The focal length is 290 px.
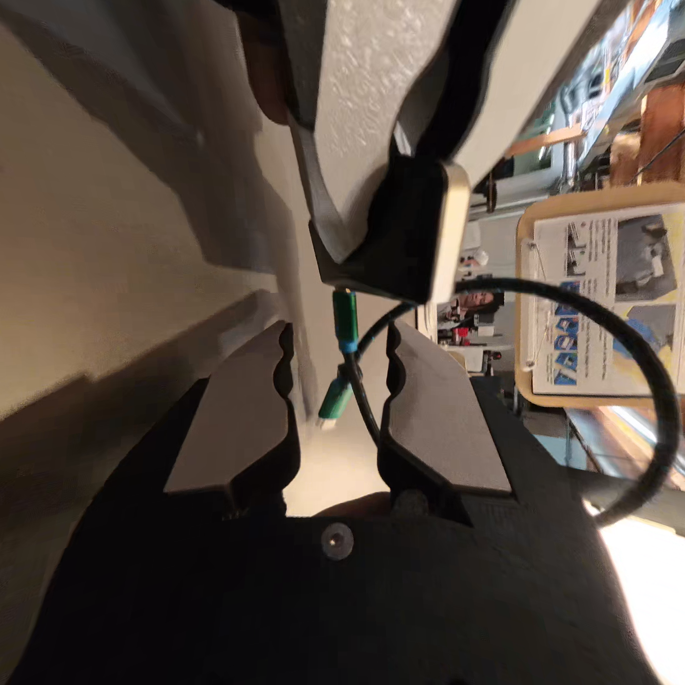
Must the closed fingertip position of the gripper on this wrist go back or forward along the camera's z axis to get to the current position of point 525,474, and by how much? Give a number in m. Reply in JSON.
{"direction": "back", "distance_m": 0.080}

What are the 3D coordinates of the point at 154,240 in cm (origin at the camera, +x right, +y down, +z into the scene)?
(-6.8, -3.7, 10.4)

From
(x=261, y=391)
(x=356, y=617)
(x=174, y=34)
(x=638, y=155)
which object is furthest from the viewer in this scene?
(x=638, y=155)

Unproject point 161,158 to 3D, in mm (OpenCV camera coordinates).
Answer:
(-67, -68, 106)

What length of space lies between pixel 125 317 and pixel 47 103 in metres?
0.061

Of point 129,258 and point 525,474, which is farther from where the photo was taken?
point 129,258

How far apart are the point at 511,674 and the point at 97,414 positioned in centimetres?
11.3

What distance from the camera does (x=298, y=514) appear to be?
181 mm

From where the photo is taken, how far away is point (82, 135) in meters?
0.086

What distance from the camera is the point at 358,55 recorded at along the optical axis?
0.194ft

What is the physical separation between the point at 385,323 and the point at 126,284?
0.113m

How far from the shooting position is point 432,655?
38 millimetres

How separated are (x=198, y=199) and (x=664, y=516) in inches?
26.25

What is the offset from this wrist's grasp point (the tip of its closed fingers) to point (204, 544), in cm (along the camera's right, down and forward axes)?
(-2.3, 4.3, -9.5)

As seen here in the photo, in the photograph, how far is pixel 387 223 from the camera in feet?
0.303

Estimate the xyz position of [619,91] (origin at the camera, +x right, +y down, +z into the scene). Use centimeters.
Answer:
(341.0, -308.5, 353.3)

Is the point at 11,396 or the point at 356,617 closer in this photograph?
the point at 356,617

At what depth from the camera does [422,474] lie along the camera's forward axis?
65 mm

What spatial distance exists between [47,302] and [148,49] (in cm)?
9.7

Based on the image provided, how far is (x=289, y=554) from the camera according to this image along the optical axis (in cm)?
4.8

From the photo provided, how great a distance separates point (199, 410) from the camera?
0.081 meters

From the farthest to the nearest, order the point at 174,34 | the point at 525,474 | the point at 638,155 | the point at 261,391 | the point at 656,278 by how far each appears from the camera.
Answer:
the point at 638,155 → the point at 656,278 → the point at 174,34 → the point at 261,391 → the point at 525,474

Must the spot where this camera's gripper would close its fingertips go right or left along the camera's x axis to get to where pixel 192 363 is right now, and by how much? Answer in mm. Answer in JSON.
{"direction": "left", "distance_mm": 60}

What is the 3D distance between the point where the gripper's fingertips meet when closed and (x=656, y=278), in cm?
56.0

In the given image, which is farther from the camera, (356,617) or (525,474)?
(525,474)

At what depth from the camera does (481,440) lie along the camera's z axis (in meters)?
0.072

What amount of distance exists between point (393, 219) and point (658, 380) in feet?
0.361
